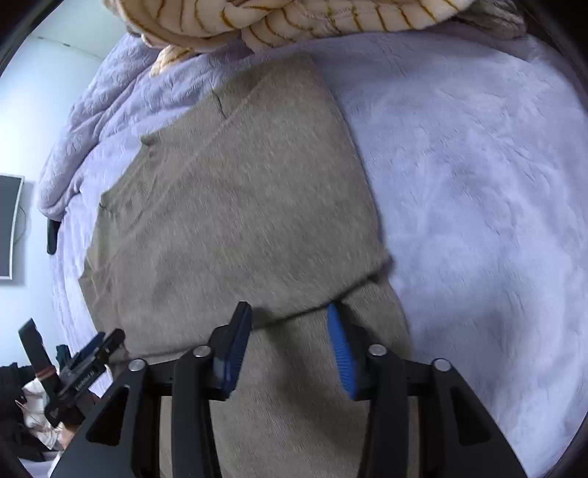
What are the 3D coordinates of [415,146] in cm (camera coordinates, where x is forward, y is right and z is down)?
(11.8, 8.0, -6.6)

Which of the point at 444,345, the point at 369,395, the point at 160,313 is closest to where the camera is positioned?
the point at 369,395

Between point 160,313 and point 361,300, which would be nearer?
point 361,300

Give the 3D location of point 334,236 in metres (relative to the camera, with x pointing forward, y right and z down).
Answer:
(0.129, 0.026, -0.008)

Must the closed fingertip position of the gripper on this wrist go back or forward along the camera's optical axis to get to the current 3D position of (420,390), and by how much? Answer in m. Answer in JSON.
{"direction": "back", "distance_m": 0.066}

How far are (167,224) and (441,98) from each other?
0.797 feet

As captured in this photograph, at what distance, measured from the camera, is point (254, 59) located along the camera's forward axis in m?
0.164

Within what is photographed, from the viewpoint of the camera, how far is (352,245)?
12.6cm

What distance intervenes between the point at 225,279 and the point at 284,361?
0.221 ft

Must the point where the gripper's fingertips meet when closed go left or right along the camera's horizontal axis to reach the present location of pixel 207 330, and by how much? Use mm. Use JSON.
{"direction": "left", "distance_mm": 61}

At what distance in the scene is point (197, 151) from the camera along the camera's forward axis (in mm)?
178

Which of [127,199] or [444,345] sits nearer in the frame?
[444,345]

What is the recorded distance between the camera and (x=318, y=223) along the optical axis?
132mm

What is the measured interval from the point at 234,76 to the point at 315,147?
132 millimetres

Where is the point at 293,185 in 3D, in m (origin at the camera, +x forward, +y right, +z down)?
(0.140, 0.002, -0.041)

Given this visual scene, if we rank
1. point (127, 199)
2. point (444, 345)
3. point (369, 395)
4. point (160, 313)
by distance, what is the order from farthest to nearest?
point (127, 199)
point (160, 313)
point (444, 345)
point (369, 395)

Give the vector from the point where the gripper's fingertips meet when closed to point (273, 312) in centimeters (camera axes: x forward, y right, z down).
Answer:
(0.6, -1.1, 0.2)

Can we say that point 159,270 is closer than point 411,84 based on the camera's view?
No

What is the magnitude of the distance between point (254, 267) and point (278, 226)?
3.0 cm

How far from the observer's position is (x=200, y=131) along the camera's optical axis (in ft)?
0.598

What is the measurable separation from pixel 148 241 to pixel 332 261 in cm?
17.3

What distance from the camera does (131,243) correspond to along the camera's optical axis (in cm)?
20.4

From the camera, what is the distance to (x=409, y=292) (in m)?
0.118

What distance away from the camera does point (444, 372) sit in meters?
0.061

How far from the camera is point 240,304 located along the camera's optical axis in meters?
0.120

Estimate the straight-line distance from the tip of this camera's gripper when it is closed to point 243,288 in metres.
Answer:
0.036
